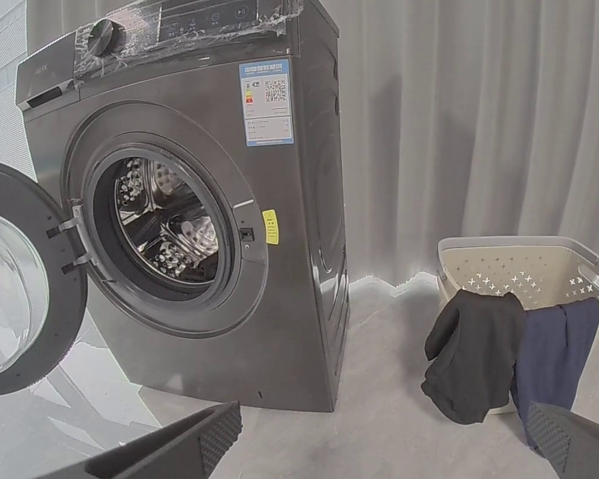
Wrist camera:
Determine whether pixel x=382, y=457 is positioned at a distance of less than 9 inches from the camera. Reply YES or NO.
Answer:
NO
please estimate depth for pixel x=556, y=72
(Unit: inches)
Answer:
25.1
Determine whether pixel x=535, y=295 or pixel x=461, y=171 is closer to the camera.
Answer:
pixel x=535, y=295
